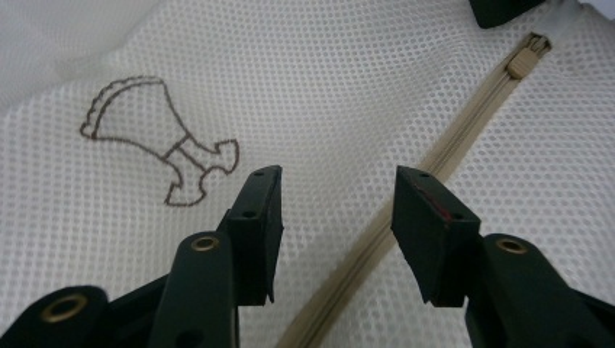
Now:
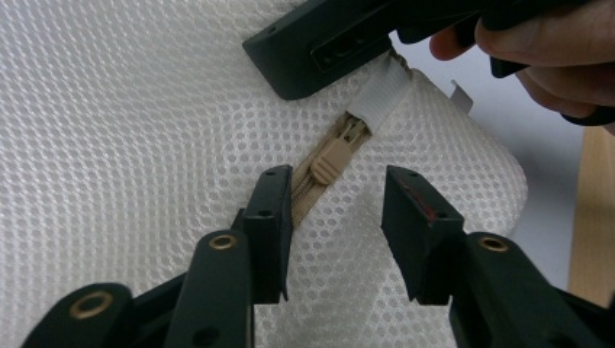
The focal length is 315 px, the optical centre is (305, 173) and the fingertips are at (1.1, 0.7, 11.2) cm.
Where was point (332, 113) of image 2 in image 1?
[521, 33]
